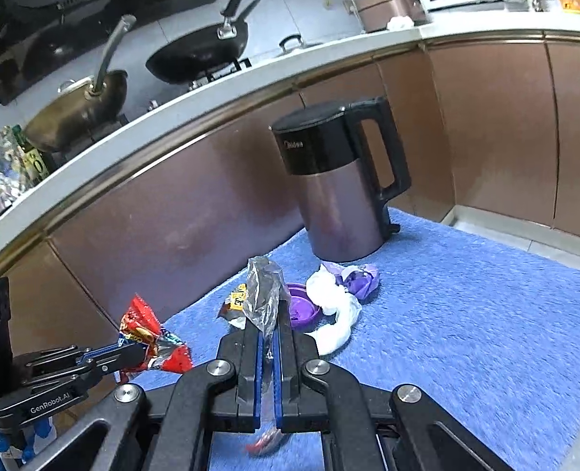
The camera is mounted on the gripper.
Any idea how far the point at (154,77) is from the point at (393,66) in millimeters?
794 mm
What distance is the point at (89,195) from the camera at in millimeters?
395 mm
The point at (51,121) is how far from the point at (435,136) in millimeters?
1136 mm
